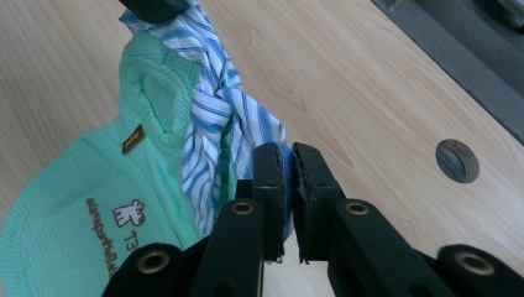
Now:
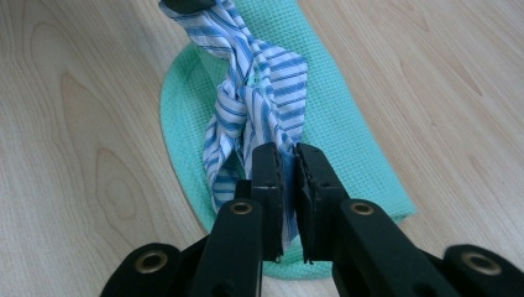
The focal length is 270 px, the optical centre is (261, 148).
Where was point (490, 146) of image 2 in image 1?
hidden
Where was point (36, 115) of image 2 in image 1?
out of view
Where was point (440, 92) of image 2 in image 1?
hidden
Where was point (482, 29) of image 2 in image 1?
[358, 98]
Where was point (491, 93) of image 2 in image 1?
[362, 162]
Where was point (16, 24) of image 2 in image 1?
out of view
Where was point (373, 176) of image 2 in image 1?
hidden
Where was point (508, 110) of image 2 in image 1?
[376, 177]
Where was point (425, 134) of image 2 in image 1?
hidden
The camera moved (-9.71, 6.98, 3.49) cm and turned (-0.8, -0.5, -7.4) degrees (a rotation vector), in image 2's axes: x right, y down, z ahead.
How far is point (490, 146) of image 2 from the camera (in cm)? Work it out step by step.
In image 1: hidden, so can't triangulate
Depth ≈ 20.5 cm
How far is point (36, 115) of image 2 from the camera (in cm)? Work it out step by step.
In image 1: out of view, so can't triangulate
Depth ≈ 15.4 cm
